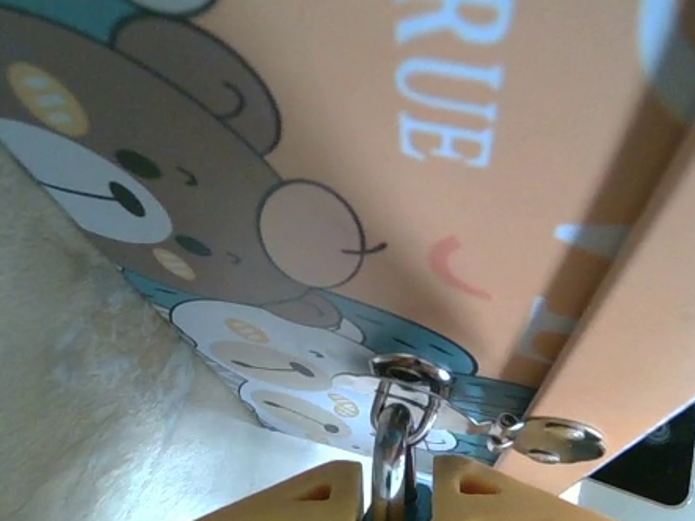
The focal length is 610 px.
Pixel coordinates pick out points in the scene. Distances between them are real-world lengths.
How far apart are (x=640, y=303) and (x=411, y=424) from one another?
0.041 meters

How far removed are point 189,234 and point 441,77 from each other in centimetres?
3.8

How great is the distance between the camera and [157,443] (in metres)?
0.108

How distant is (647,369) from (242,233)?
0.043 metres

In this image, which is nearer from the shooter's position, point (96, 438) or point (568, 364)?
point (568, 364)

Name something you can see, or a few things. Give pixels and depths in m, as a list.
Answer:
- small silver key [554, 438]: 0.079 m

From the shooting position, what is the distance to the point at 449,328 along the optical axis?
0.067 m

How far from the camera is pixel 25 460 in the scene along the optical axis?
0.077m

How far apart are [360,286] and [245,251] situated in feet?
0.042

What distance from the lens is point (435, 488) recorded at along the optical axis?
79mm

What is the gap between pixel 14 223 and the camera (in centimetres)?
6.7

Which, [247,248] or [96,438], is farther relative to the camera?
[96,438]

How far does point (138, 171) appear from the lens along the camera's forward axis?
0.058 m

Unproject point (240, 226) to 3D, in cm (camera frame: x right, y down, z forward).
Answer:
(-1.1, -0.3, 6.2)

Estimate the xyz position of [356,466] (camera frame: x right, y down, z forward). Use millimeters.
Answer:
(1, 29, 87)

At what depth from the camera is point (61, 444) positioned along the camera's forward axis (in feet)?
0.271

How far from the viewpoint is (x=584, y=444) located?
7.7cm

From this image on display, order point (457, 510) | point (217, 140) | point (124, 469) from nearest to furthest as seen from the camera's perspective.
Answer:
point (217, 140) < point (457, 510) < point (124, 469)
